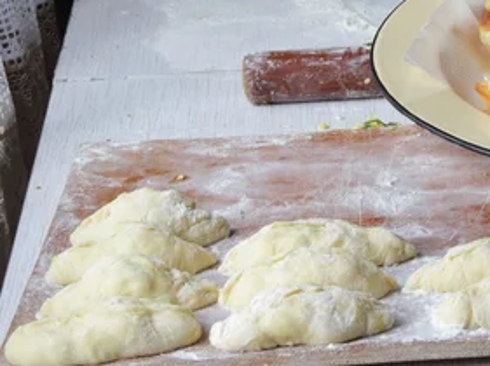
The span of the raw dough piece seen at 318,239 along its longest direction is 0.11m.
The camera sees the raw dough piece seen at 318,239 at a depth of 1.13m.
